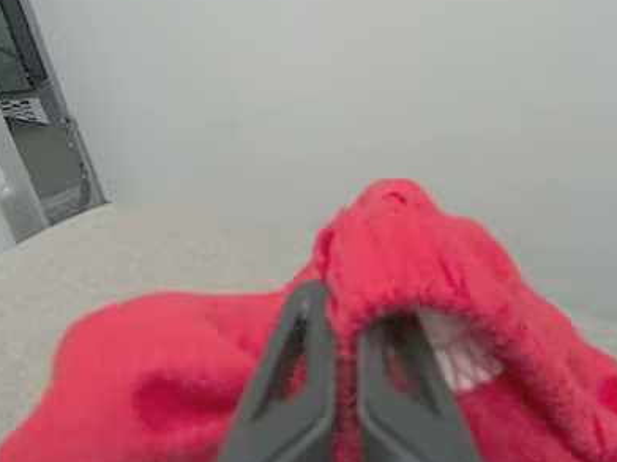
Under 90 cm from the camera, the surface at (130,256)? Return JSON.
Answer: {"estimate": true}
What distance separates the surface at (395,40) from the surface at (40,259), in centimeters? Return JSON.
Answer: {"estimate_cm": 38.5}
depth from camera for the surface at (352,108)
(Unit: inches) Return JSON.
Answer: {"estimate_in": 32.8}
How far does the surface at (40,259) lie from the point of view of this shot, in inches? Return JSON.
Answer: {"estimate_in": 23.5}
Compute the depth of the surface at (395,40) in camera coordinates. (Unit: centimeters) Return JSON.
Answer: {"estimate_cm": 74.9}
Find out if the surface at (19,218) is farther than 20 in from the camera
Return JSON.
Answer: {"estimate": true}
